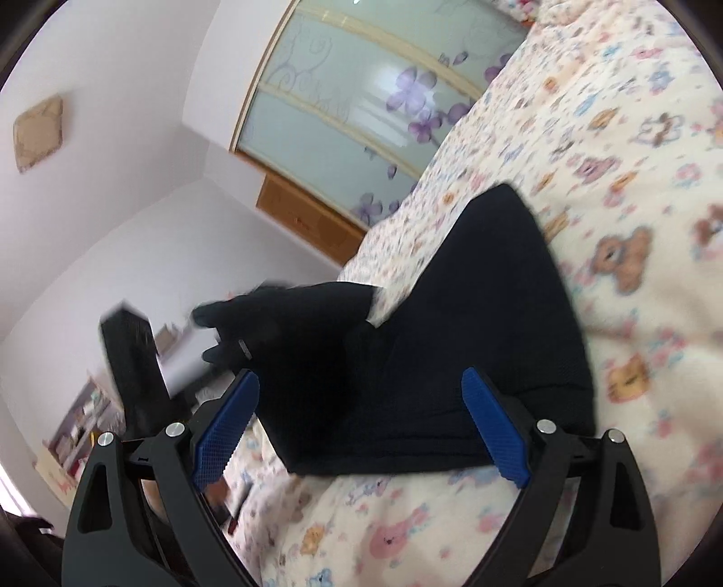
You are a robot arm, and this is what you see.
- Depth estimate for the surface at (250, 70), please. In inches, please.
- Somewhere near 70.0 inches.
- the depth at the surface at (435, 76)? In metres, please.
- Approximately 1.517 metres.
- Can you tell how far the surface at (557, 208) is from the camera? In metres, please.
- The surface at (557, 208) sits about 0.164 metres away.
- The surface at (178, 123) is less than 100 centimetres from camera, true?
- no
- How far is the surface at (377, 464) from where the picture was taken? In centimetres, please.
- About 17.2 centimetres.
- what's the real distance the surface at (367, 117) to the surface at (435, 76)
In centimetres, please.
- Estimated: 64.9 centimetres.
